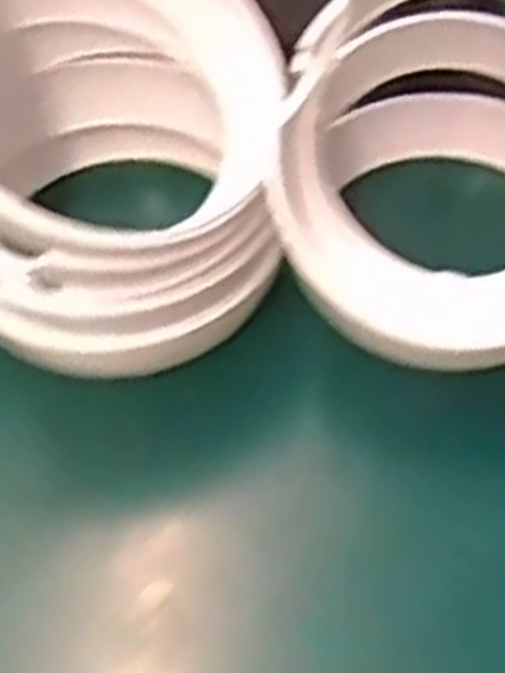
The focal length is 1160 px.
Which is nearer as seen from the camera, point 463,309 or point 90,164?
point 463,309

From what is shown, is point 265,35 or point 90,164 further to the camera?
point 90,164

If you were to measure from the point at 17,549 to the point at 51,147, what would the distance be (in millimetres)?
149

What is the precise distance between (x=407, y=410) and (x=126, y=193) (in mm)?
139

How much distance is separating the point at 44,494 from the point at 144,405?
47mm

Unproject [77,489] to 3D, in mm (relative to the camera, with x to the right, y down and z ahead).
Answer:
(-62, 54, 425)

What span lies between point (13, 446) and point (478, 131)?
0.680 ft

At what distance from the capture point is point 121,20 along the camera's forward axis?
15.61 inches

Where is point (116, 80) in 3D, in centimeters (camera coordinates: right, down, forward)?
(-5.1, -9.7, 44.2)

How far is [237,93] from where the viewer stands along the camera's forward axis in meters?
0.38

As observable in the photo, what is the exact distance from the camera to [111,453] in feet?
1.39

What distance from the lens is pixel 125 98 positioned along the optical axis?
443 mm

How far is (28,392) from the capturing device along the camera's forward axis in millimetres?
427

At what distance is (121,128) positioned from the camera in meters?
0.45

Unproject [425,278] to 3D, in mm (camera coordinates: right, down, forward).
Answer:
(59, -20, 393)

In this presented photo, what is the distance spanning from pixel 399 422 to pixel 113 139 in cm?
15.5

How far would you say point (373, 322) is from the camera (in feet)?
1.19

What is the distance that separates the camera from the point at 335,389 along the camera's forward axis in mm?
405

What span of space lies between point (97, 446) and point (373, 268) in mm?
122

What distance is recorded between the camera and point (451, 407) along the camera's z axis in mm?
399
